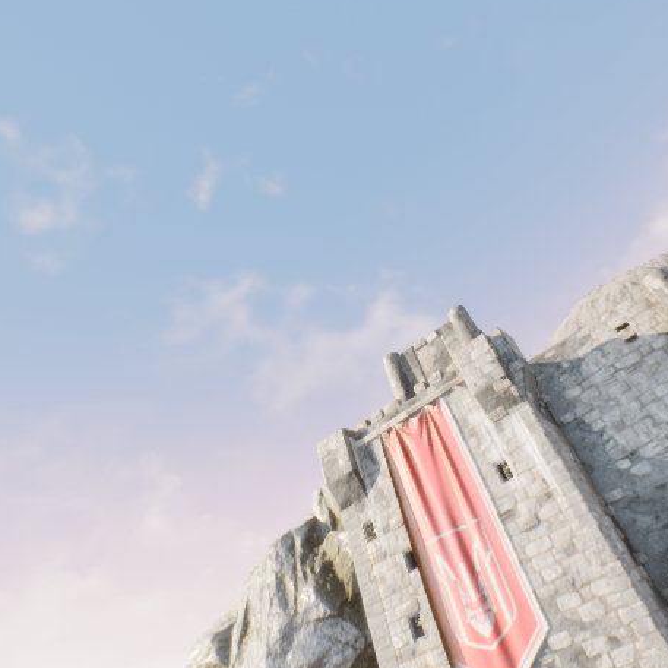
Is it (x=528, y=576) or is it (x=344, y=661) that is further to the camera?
(x=344, y=661)

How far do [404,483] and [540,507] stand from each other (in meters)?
5.11

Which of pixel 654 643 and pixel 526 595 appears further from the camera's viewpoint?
pixel 526 595

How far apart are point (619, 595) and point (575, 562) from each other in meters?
1.29

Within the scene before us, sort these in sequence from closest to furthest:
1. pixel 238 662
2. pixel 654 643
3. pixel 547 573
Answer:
pixel 654 643, pixel 547 573, pixel 238 662

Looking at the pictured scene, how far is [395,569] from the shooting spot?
1795 cm

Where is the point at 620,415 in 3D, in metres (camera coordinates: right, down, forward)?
(10.65, 3.00, 16.90)

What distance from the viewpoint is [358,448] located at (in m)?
20.6

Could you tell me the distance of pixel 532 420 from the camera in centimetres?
1602

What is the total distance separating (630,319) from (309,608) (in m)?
17.6

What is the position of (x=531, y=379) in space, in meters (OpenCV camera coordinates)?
(7.48, 1.67, 17.29)

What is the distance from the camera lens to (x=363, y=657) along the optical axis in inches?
764

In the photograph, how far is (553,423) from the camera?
17.7m

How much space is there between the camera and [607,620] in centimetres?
1330

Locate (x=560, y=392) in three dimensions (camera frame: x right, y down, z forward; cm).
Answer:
(921, 233, 1854)

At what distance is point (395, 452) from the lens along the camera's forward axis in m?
19.1

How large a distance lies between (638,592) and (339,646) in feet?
38.3

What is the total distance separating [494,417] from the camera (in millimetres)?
16943

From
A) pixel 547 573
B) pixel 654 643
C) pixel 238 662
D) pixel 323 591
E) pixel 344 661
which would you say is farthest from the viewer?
pixel 238 662

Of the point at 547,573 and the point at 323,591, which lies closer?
the point at 547,573

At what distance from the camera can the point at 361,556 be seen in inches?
748

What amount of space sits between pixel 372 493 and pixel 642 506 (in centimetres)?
966

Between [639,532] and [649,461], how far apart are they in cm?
235
